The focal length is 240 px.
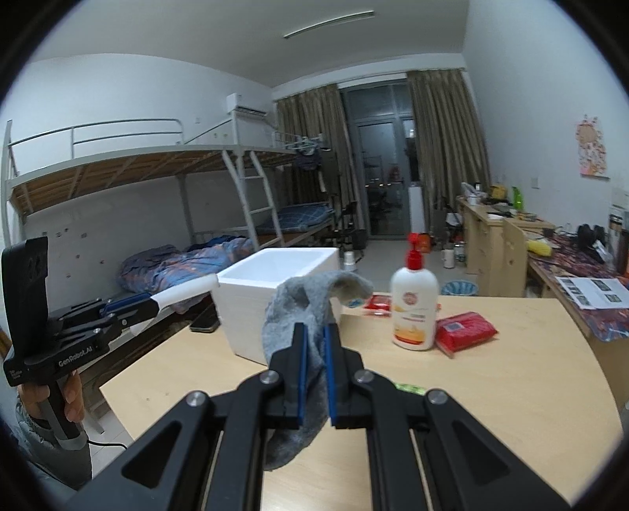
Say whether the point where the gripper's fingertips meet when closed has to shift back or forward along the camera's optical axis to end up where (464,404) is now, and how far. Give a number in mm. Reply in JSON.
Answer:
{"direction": "forward", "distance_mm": 115}

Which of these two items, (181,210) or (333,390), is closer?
(333,390)

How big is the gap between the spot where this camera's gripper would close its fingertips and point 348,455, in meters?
0.207

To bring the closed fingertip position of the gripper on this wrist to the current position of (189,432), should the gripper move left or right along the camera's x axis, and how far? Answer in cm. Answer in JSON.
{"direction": "left", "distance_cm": 3.7}

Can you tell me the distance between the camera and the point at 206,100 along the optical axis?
8.114ft

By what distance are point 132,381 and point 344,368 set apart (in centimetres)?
50.9

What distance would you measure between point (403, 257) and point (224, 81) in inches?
145.88

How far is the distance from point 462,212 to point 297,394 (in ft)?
10.423

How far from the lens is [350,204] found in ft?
9.208

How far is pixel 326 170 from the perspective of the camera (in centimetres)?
338.0

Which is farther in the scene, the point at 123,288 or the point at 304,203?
the point at 304,203

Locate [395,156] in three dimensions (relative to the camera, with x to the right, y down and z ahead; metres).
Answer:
(1.267, -1.753, 3.369)

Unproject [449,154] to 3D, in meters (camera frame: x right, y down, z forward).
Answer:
(1.937, -1.639, 2.809)

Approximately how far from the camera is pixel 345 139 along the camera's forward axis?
3.419m

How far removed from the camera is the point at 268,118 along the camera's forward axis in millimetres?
3623

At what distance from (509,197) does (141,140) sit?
4092mm

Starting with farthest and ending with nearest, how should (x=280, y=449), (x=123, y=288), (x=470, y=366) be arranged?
(x=123, y=288), (x=470, y=366), (x=280, y=449)

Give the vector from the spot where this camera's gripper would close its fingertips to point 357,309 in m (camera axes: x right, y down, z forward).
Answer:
(0.095, 0.059, 0.416)

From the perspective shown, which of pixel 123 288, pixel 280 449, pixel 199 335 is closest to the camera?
pixel 280 449

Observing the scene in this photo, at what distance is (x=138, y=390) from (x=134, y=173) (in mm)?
2056

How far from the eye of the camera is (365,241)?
11.990 feet

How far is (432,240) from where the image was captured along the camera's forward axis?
3175 mm

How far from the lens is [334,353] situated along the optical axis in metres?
0.094

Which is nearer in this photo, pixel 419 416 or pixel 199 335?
pixel 419 416

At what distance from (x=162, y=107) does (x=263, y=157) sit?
4.869 ft

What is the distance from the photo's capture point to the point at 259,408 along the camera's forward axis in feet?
0.207

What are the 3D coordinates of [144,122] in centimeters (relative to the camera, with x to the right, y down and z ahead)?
(-188.9, -161.0, 179.4)
